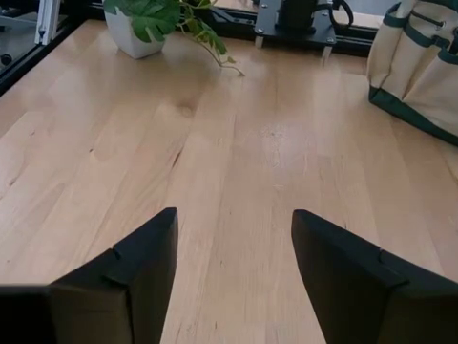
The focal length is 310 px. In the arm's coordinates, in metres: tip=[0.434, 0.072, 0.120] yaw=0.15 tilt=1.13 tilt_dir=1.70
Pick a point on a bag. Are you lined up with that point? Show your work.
Bag: pixel (443, 58)
Going straight down, the gripper lands at: (216, 336)
Error right in the image ≈ 0.225 m
Error up in the image ≈ 0.233 m
Image right, in the arm's axes = (cos(yaw), sin(yaw)) = (cos(0.15), sin(0.15)) = (0.989, 0.149)
Image up, in the arm's axes = (-sin(yaw), cos(yaw)) = (-0.149, 0.989)
Move = error right × image right + error up × image up = 0.225 × (0.989, 0.149) + 0.233 × (-0.149, 0.989) = (0.188, 0.264) m
Goal = tip + move = (0.434, 0.072) + (0.188, 0.264) = (0.622, 0.336) m
Length of the move = √(0.188² + 0.264²) = 0.324 m
Lined up (within 0.02 m)? 0.324 ≥ 0.02, so no
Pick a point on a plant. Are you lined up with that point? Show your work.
Plant: pixel (155, 14)
Going straight down, the gripper lands at: (216, 336)
Error right in the image ≈ -0.071 m
Error up in the image ≈ 0.302 m
Image right, in the arm's axes = (cos(yaw), sin(yaw)) = (cos(0.15), sin(0.15)) = (0.989, 0.149)
Image up, in the arm's axes = (-sin(yaw), cos(yaw)) = (-0.149, 0.989)
Move = error right × image right + error up × image up = -0.071 × (0.989, 0.149) + 0.302 × (-0.149, 0.989) = (-0.115, 0.288) m
Goal = tip + move = (0.434, 0.072) + (-0.115, 0.288) = (0.319, 0.360) m
Length of the move = √((-0.115)² + 0.288²) = 0.310 m
Lined up (within 0.02 m)? 0.310 ≥ 0.02, so no
